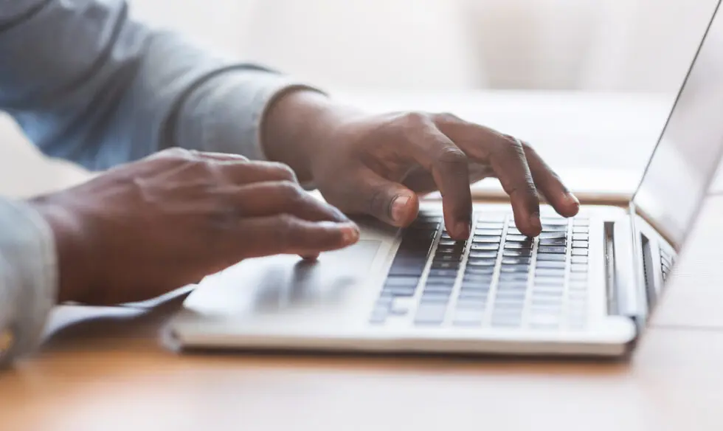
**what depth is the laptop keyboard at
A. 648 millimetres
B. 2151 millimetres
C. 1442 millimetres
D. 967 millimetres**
A

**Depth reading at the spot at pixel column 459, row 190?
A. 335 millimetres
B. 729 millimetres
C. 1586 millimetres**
B

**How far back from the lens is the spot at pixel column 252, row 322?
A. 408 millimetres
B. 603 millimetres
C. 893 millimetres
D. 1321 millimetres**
B

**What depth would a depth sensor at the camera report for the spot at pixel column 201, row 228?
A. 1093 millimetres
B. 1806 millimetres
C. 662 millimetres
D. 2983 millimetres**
C

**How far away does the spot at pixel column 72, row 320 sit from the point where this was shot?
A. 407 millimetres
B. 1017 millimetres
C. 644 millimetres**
C

